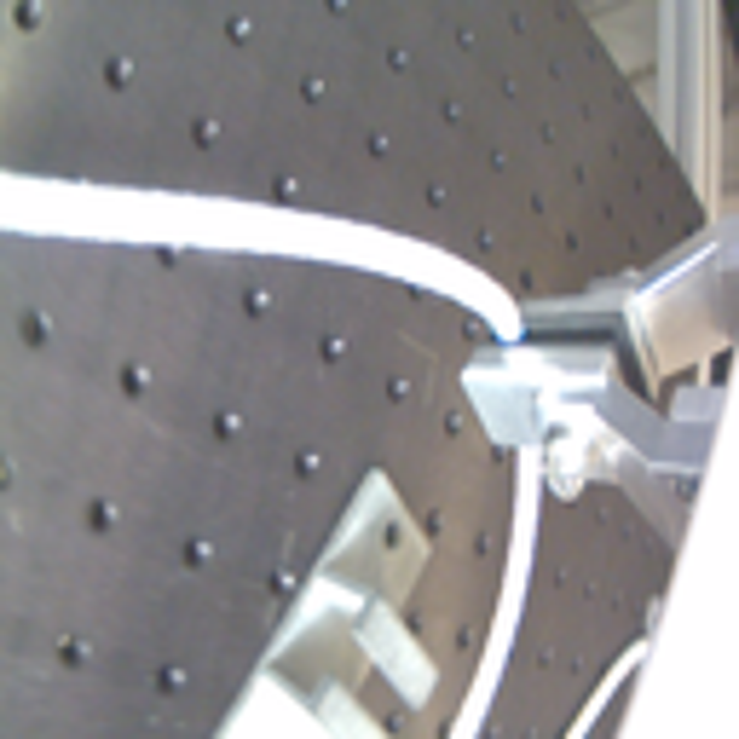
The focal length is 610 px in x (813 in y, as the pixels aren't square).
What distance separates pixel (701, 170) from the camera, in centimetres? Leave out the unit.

36.6

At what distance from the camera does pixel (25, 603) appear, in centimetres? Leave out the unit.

11.5

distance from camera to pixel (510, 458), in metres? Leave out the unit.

0.207

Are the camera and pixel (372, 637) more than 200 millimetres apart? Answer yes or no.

no

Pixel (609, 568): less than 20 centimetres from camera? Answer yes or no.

no

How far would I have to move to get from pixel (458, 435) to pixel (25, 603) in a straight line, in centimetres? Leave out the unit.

12.9

